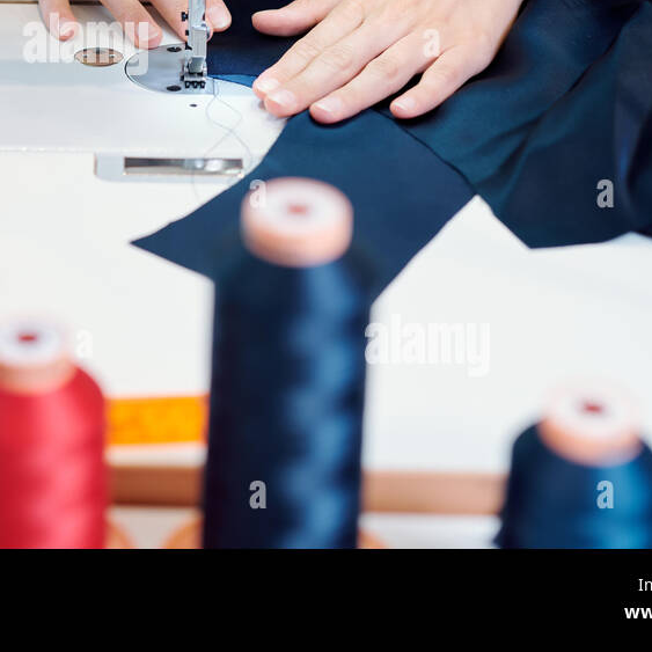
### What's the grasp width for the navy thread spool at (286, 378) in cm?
6.0

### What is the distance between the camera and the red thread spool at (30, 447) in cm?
81.1

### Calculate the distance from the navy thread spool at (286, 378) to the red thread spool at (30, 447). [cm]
10.4

